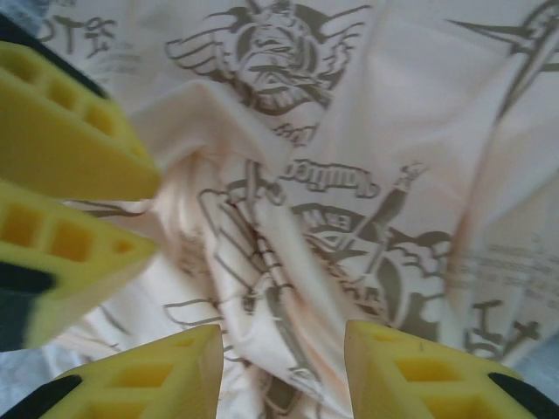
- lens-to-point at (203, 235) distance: 17.4 centimeters
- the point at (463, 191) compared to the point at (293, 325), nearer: the point at (293, 325)
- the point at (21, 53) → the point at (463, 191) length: 18.5 centimeters
